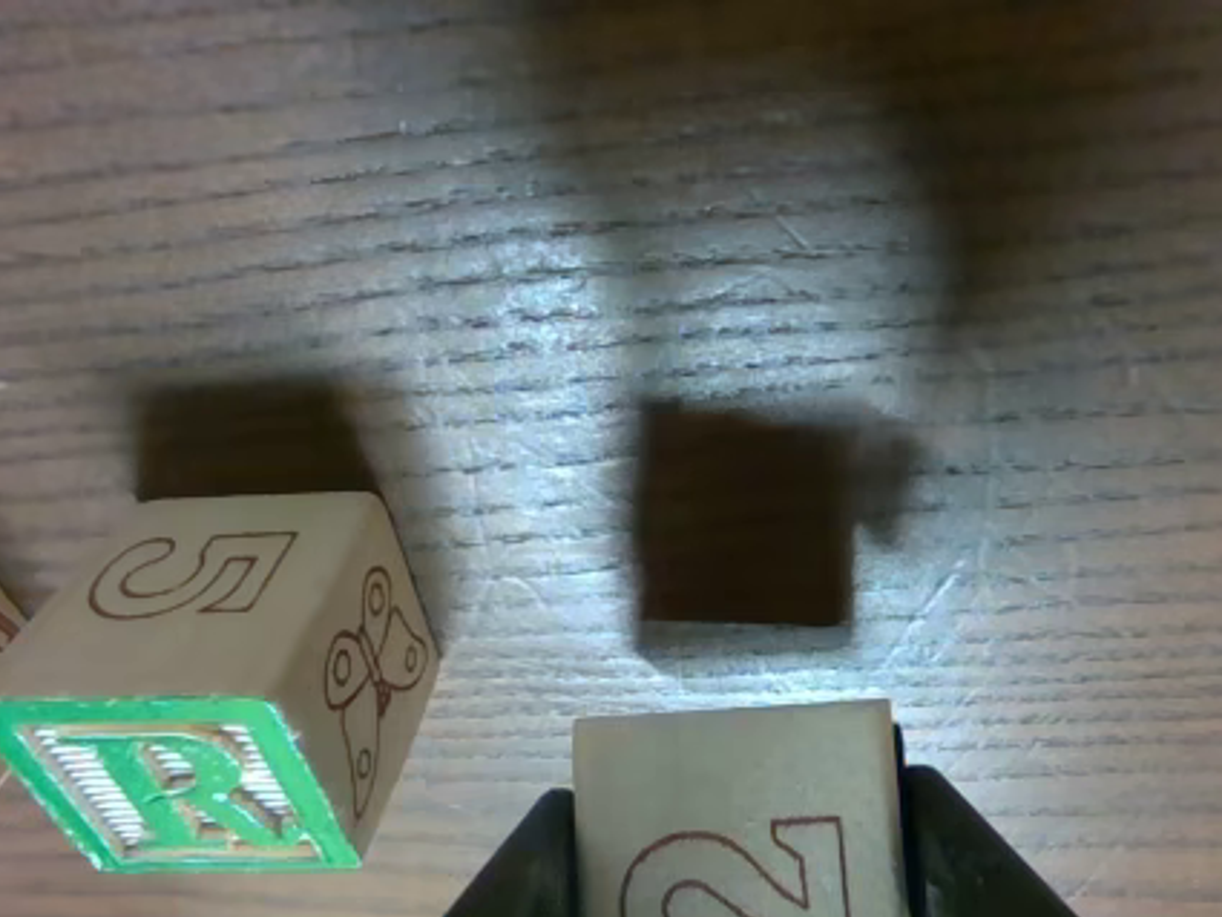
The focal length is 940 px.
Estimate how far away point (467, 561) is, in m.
0.110
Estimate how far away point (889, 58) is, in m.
0.075
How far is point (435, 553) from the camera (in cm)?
11.0
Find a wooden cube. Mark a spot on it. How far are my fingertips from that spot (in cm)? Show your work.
Where the fingertips would meet: pixel (713, 855), depth ≈ 9.5 cm
Wooden cube: pixel (196, 708), depth ≈ 8.2 cm
Ahead = object depth - fingertip depth = 8.2 - 9.5 = -1.3 cm
Right of the fingertips ≈ -4.6 cm
Down from the fingertips ≈ -1.8 cm
Total distance = √(ahead² + right² + down²) = √((-1.3)² + (-4.6)² + (-1.8)²) = 5.1 cm
